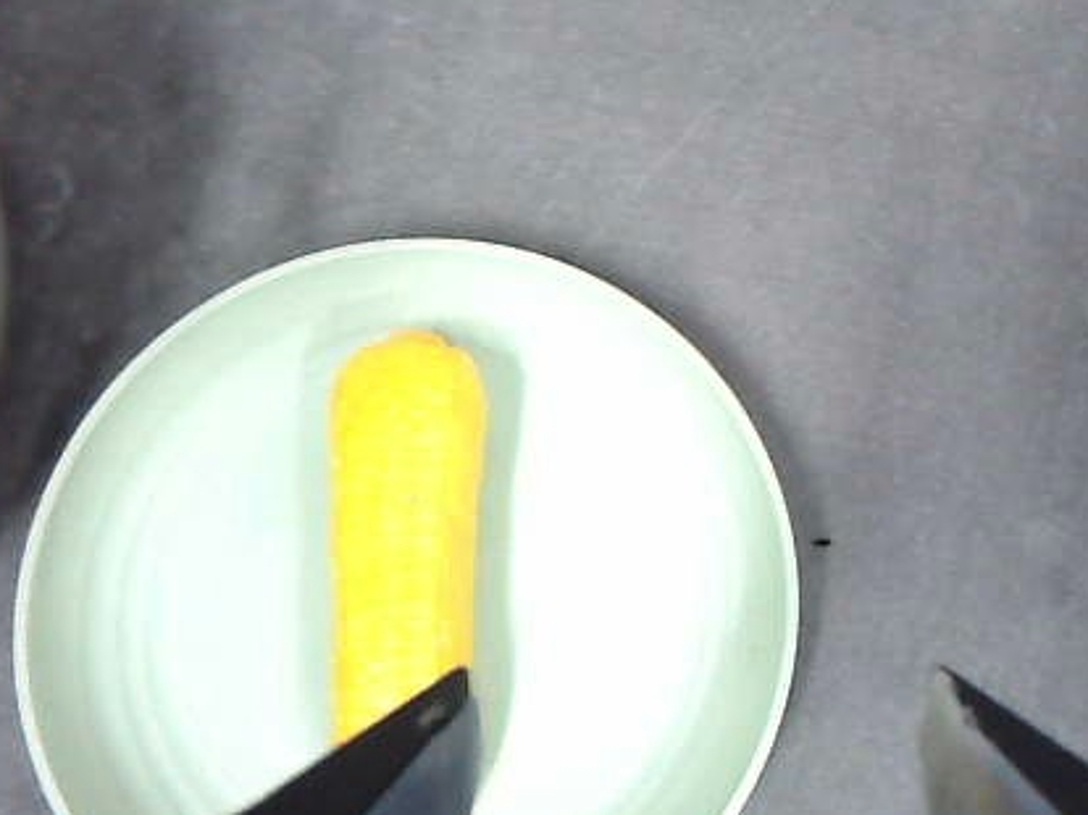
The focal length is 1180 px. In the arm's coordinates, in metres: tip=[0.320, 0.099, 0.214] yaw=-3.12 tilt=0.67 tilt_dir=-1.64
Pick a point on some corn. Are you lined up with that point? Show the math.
Corn: at (406, 395)
Spot straight below the gripper: (647, 773)
Gap right in the picture ≈ -0.066 m
Gap up in the picture ≈ 0.092 m
Picture right, in the arm's axes = (cos(yaw), sin(yaw)) = (cos(-3.12), sin(-3.12)) = (-1.000, -0.022)
Picture up, in the arm's axes = (-sin(yaw), cos(yaw)) = (0.022, -1.000)
Move = gap right × picture right + gap up × picture up = -0.066 × (-1.000, -0.022) + 0.092 × (0.022, -1.000) = (0.068, -0.091) m
New position = tip + move = (0.320, 0.099) + (0.068, -0.091) = (0.388, 0.008) m
Distance to move = √(0.068² + (-0.091)²) = 0.114 m
Lined up (within 0.02 m)? 0.114 ≥ 0.02, so no
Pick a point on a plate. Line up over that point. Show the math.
Plate: at (639, 577)
Spot straight below the gripper: (647, 773)
Gap right in the picture ≈ -0.004 m
Gap up in the picture ≈ 0.054 m
Picture right, in the arm's axes = (cos(yaw), sin(yaw)) = (cos(-3.12), sin(-3.12)) = (-1.000, -0.022)
Picture up, in the arm's axes = (-sin(yaw), cos(yaw)) = (0.022, -1.000)
Move = gap right × picture right + gap up × picture up = -0.004 × (-1.000, -0.022) + 0.054 × (0.022, -1.000) = (0.005, -0.054) m
New position = tip + move = (0.320, 0.099) + (0.005, -0.054) = (0.325, 0.045) m
Distance to move = √(0.005² + (-0.054)²) = 0.054 m
Lined up before the move (within 0.02 m)? 0.054 ≥ 0.02, so no
